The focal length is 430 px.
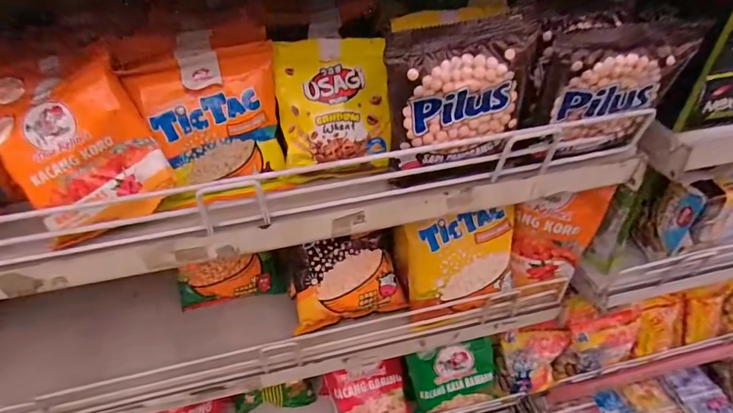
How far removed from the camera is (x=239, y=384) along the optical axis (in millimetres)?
442

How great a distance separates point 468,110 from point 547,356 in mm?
474

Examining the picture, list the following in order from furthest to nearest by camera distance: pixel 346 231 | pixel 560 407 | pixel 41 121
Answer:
pixel 560 407, pixel 346 231, pixel 41 121

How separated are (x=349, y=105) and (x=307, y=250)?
178mm

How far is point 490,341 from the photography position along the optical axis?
617mm

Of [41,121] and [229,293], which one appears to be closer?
[41,121]

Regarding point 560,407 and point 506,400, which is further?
point 560,407

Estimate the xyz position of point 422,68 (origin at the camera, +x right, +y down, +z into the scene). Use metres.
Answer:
(0.034, -0.085, 0.274)

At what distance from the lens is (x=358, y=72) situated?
31.9cm

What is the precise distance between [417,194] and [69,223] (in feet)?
0.799

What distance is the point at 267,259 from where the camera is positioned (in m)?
0.475

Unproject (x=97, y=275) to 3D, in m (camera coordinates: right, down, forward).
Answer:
(-0.193, 0.049, 0.296)

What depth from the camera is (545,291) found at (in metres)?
0.496

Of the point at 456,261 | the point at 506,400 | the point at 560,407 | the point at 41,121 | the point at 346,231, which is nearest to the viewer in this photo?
the point at 41,121

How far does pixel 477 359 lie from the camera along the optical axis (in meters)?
0.613

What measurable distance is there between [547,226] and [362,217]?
0.731ft

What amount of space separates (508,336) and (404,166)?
0.398 meters

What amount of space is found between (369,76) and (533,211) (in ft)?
0.770

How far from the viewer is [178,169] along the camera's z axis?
1.001 feet

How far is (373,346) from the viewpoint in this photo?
0.470 meters

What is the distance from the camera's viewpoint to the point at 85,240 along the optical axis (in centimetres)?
28.6

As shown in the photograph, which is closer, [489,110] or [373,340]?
[489,110]

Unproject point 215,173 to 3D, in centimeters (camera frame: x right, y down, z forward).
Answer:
(-11.2, -2.5, 31.4)
